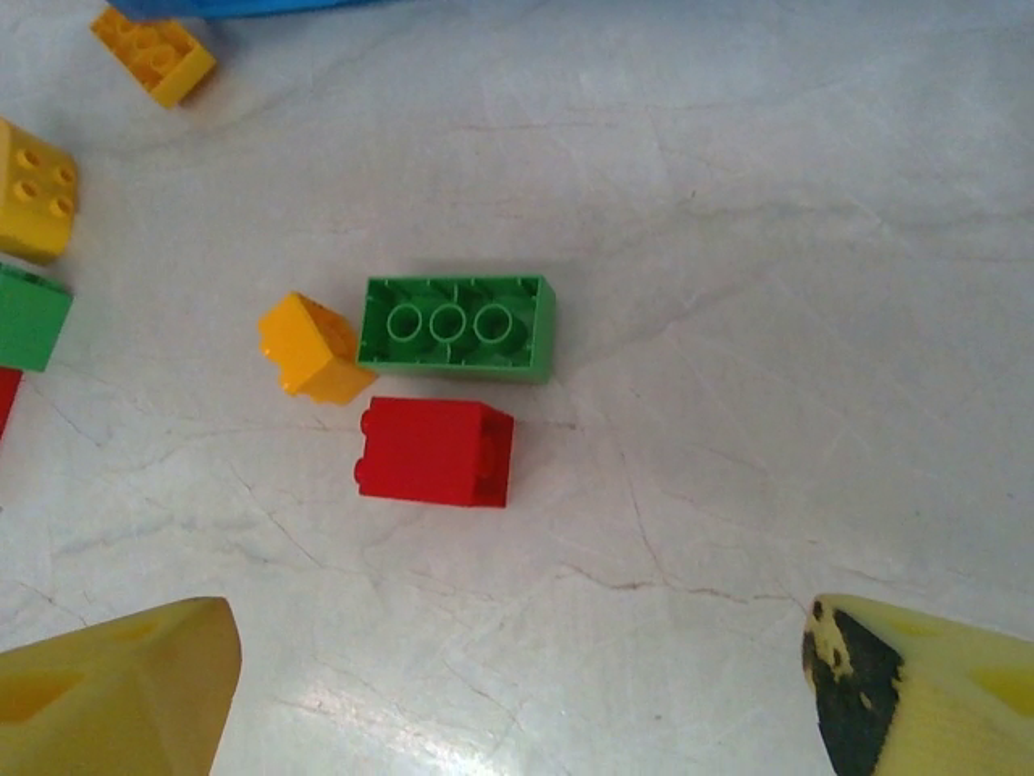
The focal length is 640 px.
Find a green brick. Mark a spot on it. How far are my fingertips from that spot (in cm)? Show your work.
Where the fingertips would meet: at (519, 629), depth ≈ 9.3 cm
Green brick: at (449, 327), depth ≈ 21.8 cm
Forward = object depth - fingertip depth = 21.8 - 9.3 = 12.5 cm
Right of the fingertips ≈ -2.2 cm
Down from the fingertips ≈ -5.7 cm
Straight-line distance = √(forward² + right² + down²) = √(12.5² + (-2.2)² + (-5.7)²) = 13.9 cm
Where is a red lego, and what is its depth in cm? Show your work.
Location: (432, 451)
Opposite edges: (365, 443), (510, 458)
Apparent span = √((510 - 365)² + (458 - 443)²) = 146 px
True span ≈ 4.7 cm
Distance = focal length · true span / apparent span = 640 · 4.7 / 146 = 20.6 cm
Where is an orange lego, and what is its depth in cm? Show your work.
Location: (311, 340)
Opposite edges: (285, 298), (342, 403)
Apparent span = √((342 - 285)² + (403 - 298)²) = 119 px
True span ≈ 4.2 cm
Distance = focal length · true span / apparent span = 640 · 4.2 / 119 = 22.6 cm
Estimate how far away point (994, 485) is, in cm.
17.3
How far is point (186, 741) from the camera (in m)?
0.08
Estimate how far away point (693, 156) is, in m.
0.22
